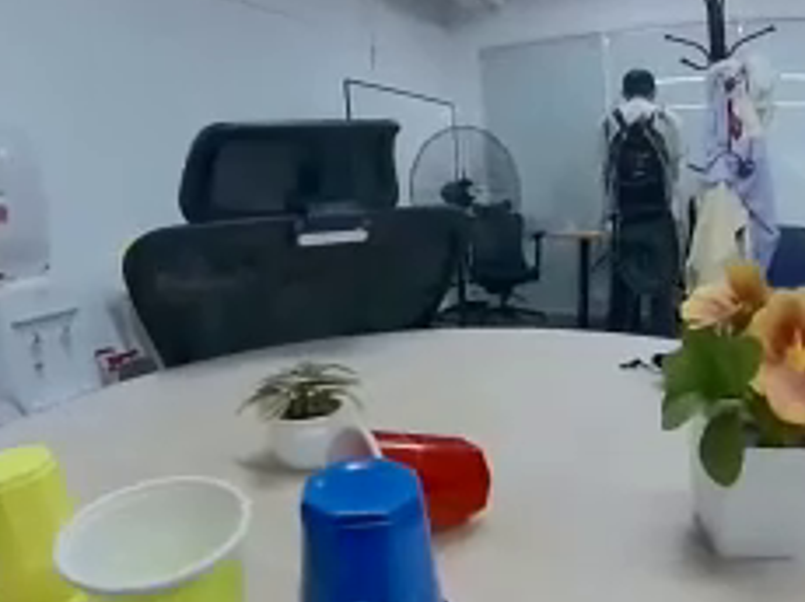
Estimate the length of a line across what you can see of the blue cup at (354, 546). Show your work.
Real size ≈ 4.9 cm
Endpoints: (302, 546), (432, 546)
Size in pixels = 432 − 302 = 130 px
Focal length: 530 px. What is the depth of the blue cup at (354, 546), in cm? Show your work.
Depth = focal length × real size / size in pixels = 530 × 4.9 / 130 = 20.0 cm
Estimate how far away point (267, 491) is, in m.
0.36
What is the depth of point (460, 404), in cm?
49.4
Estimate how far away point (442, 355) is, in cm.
67.4
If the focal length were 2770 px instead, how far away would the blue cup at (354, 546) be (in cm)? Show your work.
Depth = focal length × real size / size in pixels = 2770 × 4.9 / 130 = 104.4 cm
